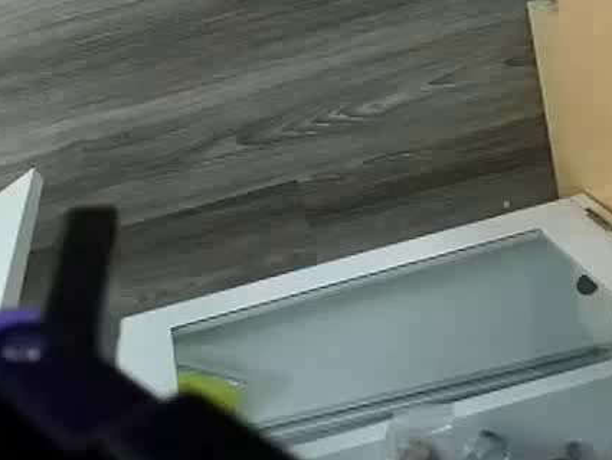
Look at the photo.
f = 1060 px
distance camera to the matching shut cabinet door at (360, 326) (feet):
4.4
distance camera to the spot at pixel (284, 85) (feet):
4.6
distance camera to the spot at pixel (425, 364) (feet):
4.5
distance camera to the spot at pixel (333, 131) (feet):
4.7
distance camera to the spot at pixel (490, 255) (feet):
4.4
distance camera to the spot at pixel (248, 224) (feet):
4.8
